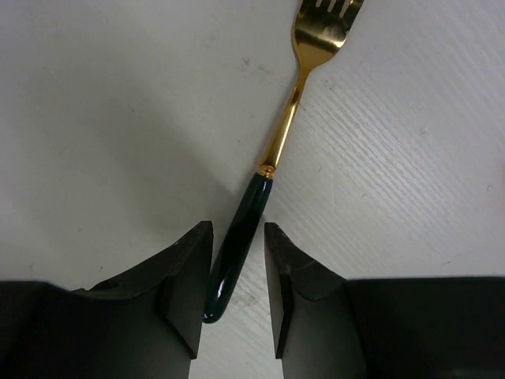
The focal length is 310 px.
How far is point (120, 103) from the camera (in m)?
0.14
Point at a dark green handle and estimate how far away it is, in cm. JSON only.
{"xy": [233, 250], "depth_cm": 15.2}
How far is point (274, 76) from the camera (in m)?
0.14
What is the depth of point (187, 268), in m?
0.09
